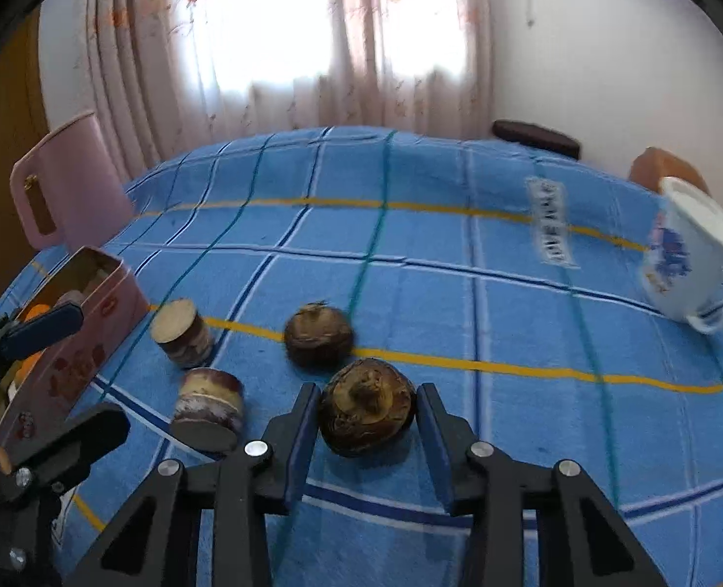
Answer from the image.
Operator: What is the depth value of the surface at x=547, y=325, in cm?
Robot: about 16 centimeters
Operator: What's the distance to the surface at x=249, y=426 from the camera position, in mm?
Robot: about 130 millimeters
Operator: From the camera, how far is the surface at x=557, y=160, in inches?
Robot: about 9 inches
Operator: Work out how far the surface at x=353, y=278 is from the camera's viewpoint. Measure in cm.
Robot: about 20 centimeters
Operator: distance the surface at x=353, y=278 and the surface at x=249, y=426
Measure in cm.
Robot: about 12 centimeters
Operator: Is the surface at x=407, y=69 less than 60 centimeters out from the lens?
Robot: no
